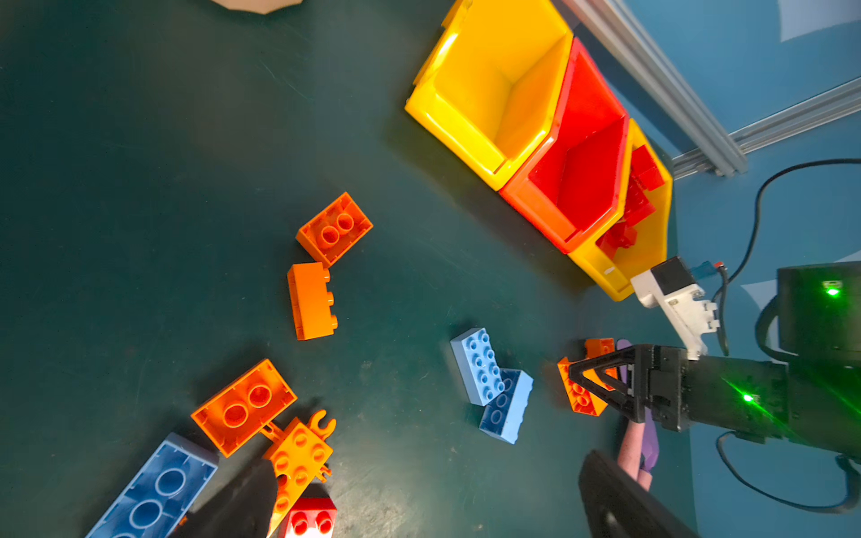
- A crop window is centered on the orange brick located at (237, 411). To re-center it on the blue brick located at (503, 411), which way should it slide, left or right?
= right
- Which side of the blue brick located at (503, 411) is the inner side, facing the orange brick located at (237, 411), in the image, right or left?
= left
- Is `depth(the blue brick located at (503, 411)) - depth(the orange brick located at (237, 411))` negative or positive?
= positive
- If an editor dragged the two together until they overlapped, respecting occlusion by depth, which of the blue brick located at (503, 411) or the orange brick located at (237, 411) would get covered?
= the blue brick
